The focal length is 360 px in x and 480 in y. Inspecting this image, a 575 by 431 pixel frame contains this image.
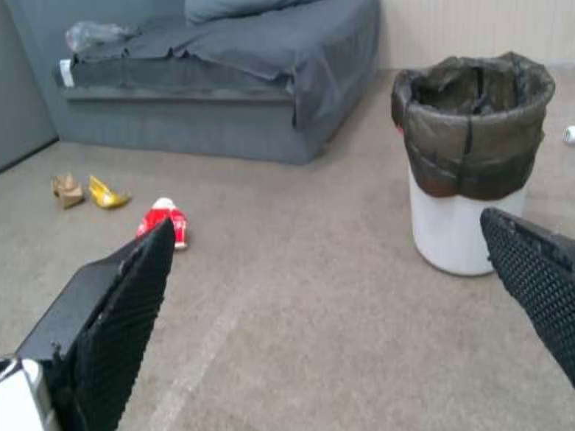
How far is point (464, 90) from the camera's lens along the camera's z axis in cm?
73.6

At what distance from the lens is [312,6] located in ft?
4.535

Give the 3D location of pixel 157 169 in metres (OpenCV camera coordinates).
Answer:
(-0.466, -0.124, 1.308)

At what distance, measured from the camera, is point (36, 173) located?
1.504 m

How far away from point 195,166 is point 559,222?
3.446ft

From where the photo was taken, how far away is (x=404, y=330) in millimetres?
635

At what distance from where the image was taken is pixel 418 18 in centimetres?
153.6

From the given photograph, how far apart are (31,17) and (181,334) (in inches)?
56.97

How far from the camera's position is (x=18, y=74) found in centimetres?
162.5

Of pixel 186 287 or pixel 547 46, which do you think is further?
pixel 547 46

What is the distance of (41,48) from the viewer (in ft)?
5.111

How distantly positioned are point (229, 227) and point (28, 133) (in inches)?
52.16

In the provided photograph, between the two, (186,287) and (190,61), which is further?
(190,61)

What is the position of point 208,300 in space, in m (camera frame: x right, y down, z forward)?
(-0.163, 0.133, 0.751)

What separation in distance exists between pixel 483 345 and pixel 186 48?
100.8cm

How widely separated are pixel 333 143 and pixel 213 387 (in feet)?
2.607

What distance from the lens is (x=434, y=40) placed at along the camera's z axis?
5.064ft

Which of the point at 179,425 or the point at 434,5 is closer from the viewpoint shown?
the point at 179,425

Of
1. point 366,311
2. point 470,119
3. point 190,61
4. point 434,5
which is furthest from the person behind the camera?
point 434,5

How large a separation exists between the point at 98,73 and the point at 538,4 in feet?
5.542

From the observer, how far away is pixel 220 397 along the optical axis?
1.931 ft

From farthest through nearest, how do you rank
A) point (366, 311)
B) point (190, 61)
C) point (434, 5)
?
1. point (434, 5)
2. point (190, 61)
3. point (366, 311)

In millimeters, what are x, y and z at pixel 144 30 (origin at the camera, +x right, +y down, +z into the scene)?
(-662, -641, 1675)
